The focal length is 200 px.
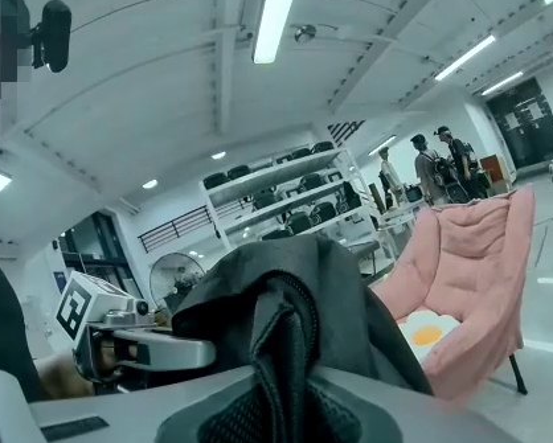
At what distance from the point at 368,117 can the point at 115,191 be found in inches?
183.77

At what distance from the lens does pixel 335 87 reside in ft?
10.089

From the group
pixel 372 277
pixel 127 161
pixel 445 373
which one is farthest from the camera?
pixel 127 161

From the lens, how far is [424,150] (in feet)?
8.310

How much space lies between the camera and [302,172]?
3021mm

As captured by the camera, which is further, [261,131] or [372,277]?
[261,131]

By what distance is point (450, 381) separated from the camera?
31.4 cm

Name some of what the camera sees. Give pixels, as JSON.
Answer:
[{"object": "chair", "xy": [476, 265]}]

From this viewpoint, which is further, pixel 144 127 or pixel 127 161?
pixel 127 161

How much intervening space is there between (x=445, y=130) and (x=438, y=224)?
333.0cm

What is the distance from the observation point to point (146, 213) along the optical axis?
6395mm

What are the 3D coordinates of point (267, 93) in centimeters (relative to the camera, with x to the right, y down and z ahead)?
(-13.0, -181.3, 269.4)

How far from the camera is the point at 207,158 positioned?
3.088m

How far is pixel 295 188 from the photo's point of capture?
2802 millimetres

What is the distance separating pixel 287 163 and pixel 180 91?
1.504 meters

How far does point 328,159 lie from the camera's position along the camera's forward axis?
295.6 centimetres

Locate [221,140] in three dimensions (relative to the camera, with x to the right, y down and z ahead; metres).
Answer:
(-0.815, -1.225, 2.967)

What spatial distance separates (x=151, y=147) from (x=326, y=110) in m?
2.918
